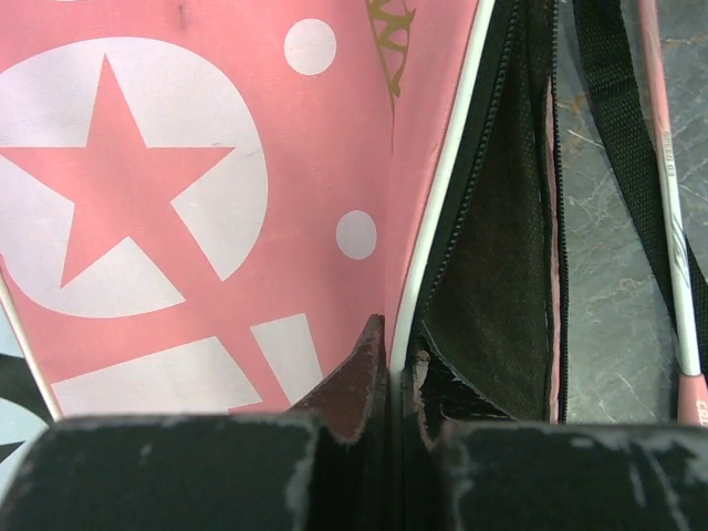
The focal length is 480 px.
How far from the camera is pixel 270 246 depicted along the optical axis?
0.584 ft

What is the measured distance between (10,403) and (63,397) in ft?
0.08

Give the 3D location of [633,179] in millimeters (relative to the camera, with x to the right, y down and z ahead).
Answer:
(126, -39, 203)

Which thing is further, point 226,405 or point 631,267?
point 631,267

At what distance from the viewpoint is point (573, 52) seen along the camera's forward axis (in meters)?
0.20

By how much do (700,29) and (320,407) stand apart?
24.0cm

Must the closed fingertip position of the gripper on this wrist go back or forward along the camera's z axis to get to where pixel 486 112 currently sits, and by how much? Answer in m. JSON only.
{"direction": "back", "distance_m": 0.048}

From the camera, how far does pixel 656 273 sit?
0.20 meters

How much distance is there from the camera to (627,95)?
202 mm

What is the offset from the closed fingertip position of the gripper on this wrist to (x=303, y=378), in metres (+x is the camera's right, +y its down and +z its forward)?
(-0.032, 0.024, 0.035)

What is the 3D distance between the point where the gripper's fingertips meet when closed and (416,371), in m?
0.05

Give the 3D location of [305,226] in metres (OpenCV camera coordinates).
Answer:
(-0.017, -0.014, 0.177)

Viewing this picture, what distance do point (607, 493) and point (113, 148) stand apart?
0.18 meters

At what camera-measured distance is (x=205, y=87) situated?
172 mm

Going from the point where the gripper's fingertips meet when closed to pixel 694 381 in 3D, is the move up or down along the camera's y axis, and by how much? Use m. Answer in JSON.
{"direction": "down", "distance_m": 0.033}

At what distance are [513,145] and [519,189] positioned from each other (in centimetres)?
1.7

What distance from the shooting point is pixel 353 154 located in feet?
0.57

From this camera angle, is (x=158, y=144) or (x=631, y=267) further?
(x=631, y=267)

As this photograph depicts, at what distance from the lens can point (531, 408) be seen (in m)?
0.20

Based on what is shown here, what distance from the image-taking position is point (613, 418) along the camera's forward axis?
207 millimetres

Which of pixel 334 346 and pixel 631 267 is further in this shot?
pixel 631 267

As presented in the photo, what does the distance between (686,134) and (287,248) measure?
0.18 metres

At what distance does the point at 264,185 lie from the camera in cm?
17.6

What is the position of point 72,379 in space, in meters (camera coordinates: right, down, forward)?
(-0.103, 0.042, 0.186)

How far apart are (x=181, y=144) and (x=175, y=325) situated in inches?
2.56
